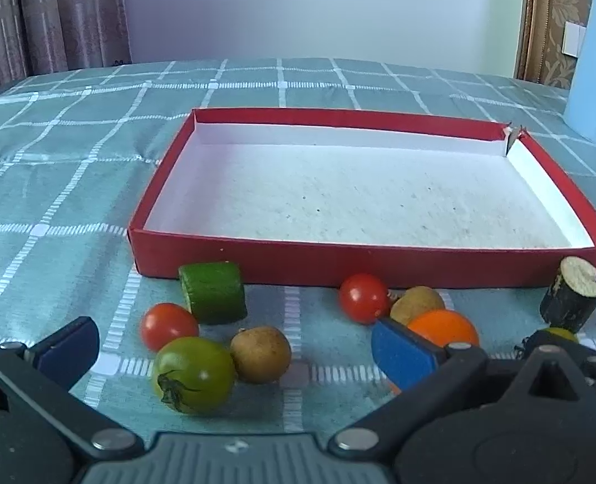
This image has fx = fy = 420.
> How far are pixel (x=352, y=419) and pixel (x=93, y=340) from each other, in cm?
11.1
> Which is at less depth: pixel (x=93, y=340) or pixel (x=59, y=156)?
pixel (x=93, y=340)
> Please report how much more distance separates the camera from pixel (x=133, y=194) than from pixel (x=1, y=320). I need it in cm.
10.8
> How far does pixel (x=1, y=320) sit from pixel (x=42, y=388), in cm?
16.3
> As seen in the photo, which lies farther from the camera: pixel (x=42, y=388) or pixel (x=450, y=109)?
pixel (x=450, y=109)
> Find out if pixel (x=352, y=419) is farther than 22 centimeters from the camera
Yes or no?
no
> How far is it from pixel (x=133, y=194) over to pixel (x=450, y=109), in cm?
39.8
